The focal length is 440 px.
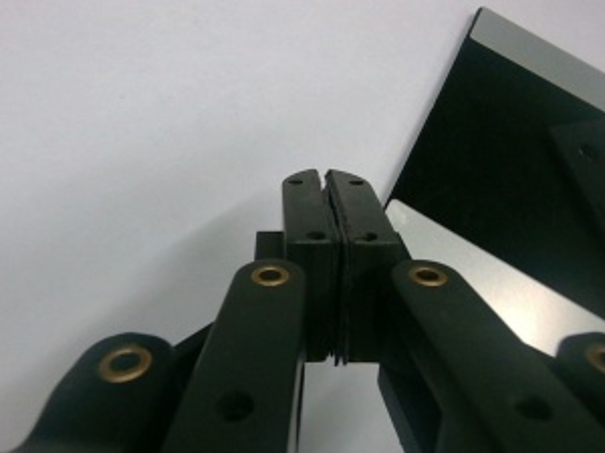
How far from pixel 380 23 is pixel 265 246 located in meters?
0.141

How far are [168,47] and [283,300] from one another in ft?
0.400

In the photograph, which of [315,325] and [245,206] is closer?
[315,325]

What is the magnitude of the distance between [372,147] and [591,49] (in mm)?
155

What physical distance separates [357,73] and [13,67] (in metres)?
0.119

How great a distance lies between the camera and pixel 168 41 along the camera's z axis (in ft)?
0.510

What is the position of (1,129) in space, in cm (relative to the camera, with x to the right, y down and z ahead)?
(-8.7, -2.8, 12.3)

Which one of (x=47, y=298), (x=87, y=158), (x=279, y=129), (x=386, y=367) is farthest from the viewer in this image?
(x=279, y=129)

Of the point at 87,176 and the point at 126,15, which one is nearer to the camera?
the point at 87,176

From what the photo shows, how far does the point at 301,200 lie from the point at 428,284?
1.40 inches

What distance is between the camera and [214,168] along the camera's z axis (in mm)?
135

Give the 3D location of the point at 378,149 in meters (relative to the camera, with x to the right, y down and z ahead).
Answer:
(0.027, -0.027, 0.156)

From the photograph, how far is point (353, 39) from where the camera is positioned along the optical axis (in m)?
0.181

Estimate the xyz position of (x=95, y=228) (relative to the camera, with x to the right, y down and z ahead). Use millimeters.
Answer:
(-56, 1, 117)

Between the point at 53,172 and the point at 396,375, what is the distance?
0.106 metres

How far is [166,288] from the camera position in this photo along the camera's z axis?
114mm

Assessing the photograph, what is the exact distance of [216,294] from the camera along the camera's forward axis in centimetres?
11.7

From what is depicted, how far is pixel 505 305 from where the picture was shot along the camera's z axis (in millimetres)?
136

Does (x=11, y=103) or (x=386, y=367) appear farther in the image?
(x=11, y=103)

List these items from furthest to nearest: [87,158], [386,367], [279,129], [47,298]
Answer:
[279,129] > [87,158] > [47,298] > [386,367]

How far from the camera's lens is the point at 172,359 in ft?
0.197

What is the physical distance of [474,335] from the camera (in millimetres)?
61

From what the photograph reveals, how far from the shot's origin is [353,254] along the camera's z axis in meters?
0.081
